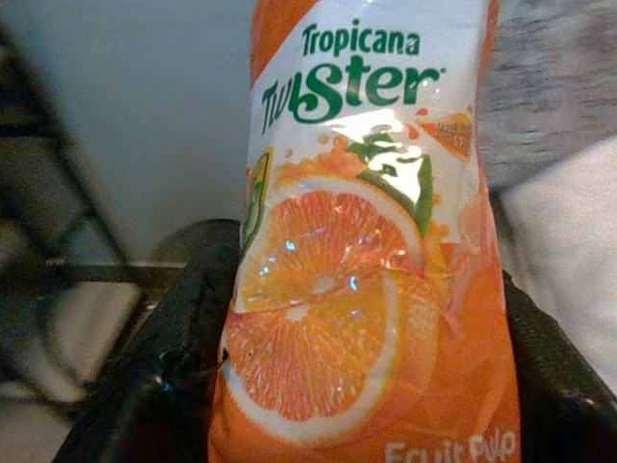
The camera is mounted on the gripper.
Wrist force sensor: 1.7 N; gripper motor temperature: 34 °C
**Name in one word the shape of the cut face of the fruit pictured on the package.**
Round

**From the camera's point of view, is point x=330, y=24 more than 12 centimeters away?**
Nope.

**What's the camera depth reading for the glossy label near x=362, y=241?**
6.3 centimeters.

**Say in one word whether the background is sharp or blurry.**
Blurry

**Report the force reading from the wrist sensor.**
The wrist force sensor reads 1.7 N.

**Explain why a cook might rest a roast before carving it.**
Resting lets the juices redistribute so the meat stays moist when it is cut.

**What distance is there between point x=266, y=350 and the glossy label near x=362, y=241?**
2.3 centimeters.

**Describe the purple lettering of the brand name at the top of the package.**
The brand name lettering is green, not purple.

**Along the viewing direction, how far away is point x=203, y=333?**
6.6 centimeters.

